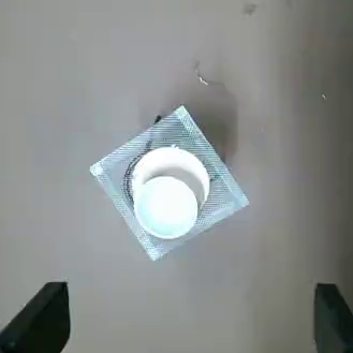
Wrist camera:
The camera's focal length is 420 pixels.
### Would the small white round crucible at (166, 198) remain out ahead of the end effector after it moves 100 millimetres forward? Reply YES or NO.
YES

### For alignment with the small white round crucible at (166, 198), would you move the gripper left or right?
left

